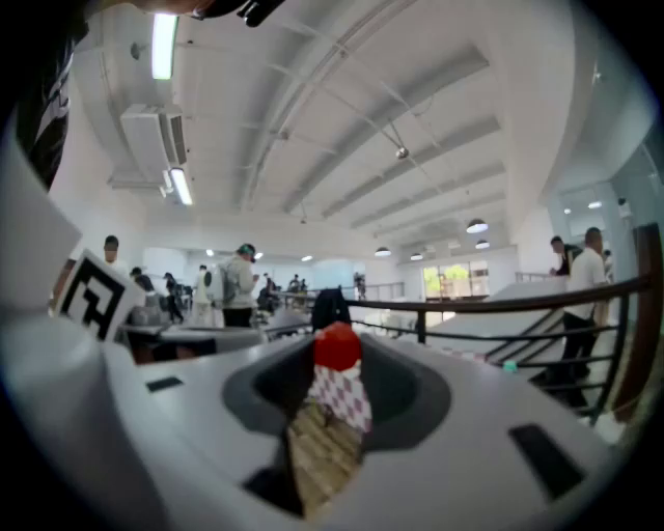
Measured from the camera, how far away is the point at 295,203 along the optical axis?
4.204 m

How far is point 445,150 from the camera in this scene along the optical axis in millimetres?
2269

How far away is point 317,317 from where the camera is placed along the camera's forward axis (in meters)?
1.538

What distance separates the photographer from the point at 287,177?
327.2 centimetres

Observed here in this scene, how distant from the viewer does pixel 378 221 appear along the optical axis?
18.206 feet

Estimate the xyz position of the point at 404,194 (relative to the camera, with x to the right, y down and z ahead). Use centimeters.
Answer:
(195.9, -194.8, 411.4)

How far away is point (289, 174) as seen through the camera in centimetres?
317.4

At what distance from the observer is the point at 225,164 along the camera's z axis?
2.426 metres

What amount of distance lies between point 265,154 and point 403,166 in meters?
2.867

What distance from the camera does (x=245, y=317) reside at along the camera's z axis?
1622 millimetres

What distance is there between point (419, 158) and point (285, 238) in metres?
4.259

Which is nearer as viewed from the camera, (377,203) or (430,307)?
(430,307)

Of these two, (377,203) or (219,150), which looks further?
(377,203)

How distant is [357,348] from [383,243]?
22.534 feet

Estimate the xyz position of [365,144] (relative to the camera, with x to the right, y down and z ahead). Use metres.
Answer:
(0.497, -1.995, 2.270)

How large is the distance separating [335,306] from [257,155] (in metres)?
2.752

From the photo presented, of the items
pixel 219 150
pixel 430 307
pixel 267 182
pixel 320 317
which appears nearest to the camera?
pixel 430 307

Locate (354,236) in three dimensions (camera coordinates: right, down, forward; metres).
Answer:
(0.701, -0.968, 6.062)

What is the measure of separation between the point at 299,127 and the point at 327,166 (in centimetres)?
106.9

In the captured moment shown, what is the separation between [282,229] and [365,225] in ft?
9.871

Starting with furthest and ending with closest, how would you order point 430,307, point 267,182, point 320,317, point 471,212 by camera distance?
point 471,212 > point 267,182 > point 320,317 > point 430,307

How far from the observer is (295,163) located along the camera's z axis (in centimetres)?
285.0

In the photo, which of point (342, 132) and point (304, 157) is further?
point (304, 157)
